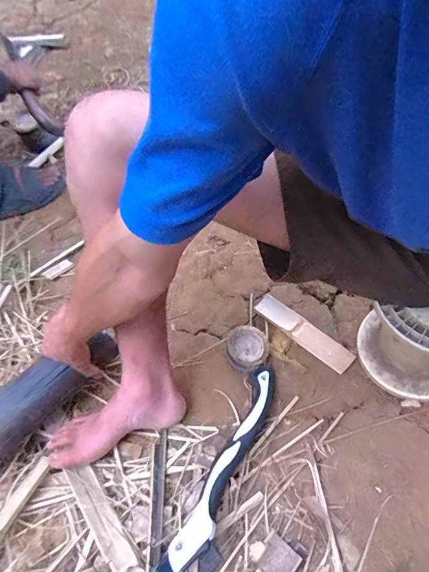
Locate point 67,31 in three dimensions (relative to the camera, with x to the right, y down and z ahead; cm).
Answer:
(-58.1, -100.6, 159.2)

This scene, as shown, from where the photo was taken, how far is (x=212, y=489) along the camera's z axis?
0.555 m

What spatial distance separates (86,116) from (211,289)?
468mm

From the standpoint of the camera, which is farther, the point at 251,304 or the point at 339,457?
the point at 251,304

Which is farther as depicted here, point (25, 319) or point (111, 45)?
point (111, 45)

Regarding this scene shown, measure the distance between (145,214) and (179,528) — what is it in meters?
0.496

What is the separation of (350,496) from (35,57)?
1.707 m

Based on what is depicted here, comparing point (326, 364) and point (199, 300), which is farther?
point (199, 300)

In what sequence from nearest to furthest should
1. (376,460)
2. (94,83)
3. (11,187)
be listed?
(376,460), (11,187), (94,83)

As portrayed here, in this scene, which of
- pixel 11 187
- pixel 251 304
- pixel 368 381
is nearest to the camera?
pixel 368 381

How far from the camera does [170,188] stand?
277 millimetres

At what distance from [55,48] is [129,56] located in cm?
34.4

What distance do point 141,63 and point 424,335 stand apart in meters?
1.347

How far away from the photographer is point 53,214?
1005mm

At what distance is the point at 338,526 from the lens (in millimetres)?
539

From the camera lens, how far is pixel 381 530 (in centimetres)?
53.4

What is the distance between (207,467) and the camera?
608 millimetres

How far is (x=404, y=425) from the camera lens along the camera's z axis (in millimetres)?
613

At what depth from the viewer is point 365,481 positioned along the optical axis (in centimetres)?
57.5

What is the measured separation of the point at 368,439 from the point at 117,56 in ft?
4.903

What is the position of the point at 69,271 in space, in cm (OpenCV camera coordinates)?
(-33.4, -3.1, 89.6)

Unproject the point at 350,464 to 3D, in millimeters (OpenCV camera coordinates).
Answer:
(223, 293, 591)

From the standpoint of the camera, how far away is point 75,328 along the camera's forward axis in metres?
0.495
